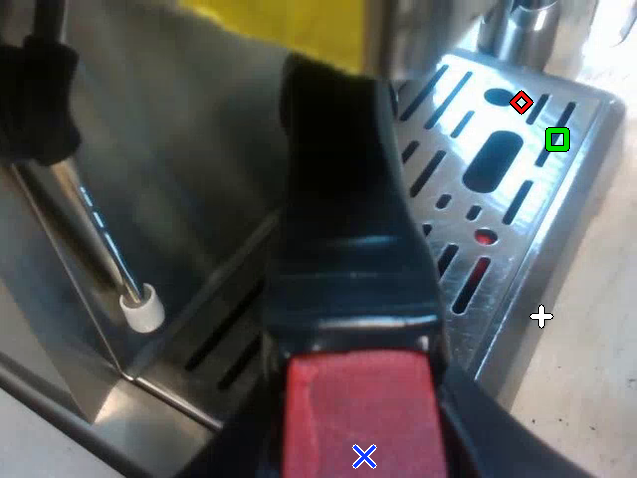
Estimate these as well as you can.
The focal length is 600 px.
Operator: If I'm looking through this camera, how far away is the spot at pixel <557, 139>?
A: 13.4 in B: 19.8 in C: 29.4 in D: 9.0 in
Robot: A
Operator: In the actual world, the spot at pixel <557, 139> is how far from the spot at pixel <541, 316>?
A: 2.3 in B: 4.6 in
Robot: B
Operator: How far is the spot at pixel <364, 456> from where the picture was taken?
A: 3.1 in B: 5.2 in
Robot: A
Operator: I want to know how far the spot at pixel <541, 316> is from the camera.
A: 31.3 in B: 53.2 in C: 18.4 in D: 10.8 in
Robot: D
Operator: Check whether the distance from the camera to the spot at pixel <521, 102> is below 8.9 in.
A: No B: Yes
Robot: A
